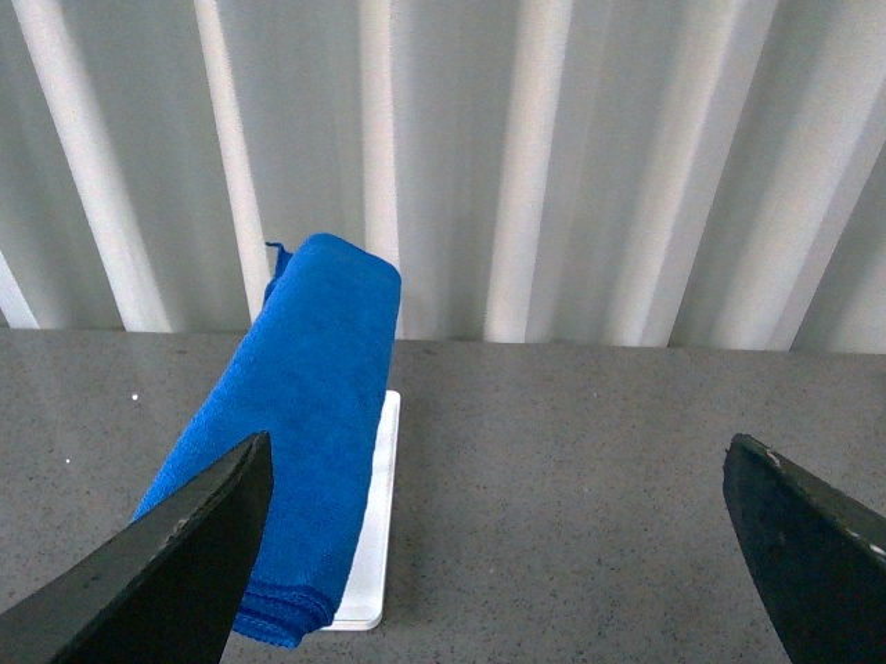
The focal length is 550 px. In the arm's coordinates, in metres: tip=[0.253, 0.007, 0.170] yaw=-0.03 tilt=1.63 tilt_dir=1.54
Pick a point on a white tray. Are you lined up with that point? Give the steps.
White tray: at (357, 614)
Where the gripper would land, going straight down: below the image
Gap right in the image ≈ -0.060 m
Gap up in the image ≈ 0.168 m
Image right, in the arm's axes = (cos(yaw), sin(yaw)) = (cos(-0.03), sin(-0.03)) = (1.000, -0.030)
Image up, in the arm's axes = (-sin(yaw), cos(yaw)) = (0.030, 1.000)
Move = gap right × image right + gap up × image up = -0.060 × (1.000, -0.030) + 0.168 × (0.030, 1.000) = (-0.055, 0.170) m
New position = tip + move = (0.253, 0.007) + (-0.055, 0.170) = (0.198, 0.177) m
Distance to move = √((-0.055)² + 0.170²) = 0.179 m
Lined up (within 0.02 m)? 0.179 ≥ 0.02, so no
